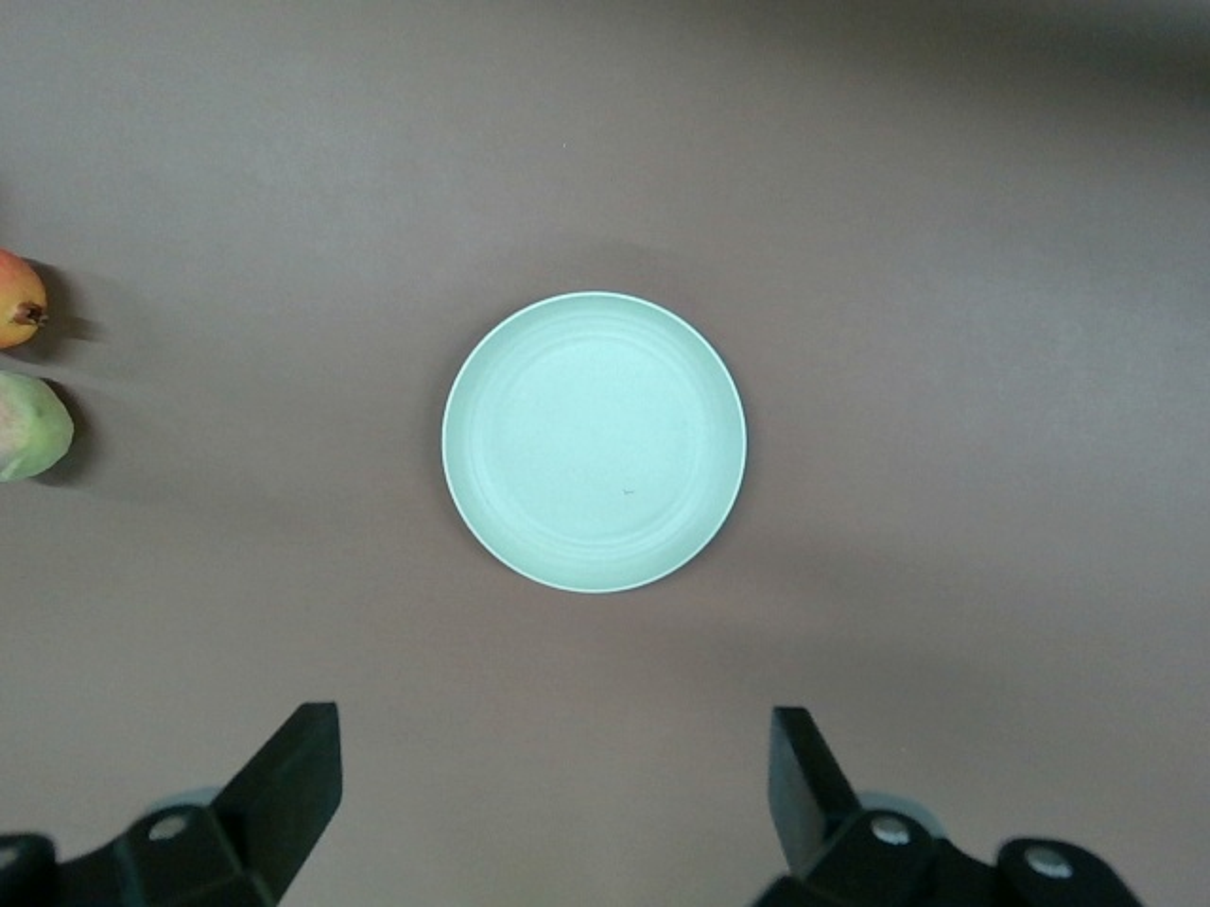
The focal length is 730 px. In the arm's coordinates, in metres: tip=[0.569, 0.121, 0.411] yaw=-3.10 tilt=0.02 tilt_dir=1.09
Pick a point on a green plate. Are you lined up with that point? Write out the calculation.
Green plate: pixel (596, 441)
Spot straight below the gripper: (595, 466)
Offset right in the picture ≈ 0.001 m
Offset up in the picture ≈ 0.019 m
Picture right, in the arm's axes = (cos(yaw), sin(yaw)) = (cos(-3.10), sin(-3.10)) = (-0.999, -0.042)
Picture up, in the arm's axes = (-sin(yaw), cos(yaw)) = (0.042, -0.999)
Move = offset right × picture right + offset up × picture up = 0.001 × (-0.999, -0.042) + 0.019 × (0.042, -0.999) = (0.000, -0.019) m
New position = tip + move = (0.569, 0.121) + (0.000, -0.019) = (0.569, 0.102) m
Length of the move = √(0.000² + (-0.019)²) = 0.019 m
Lined up (within 0.02 m)? 0.019 < 0.02, so yes
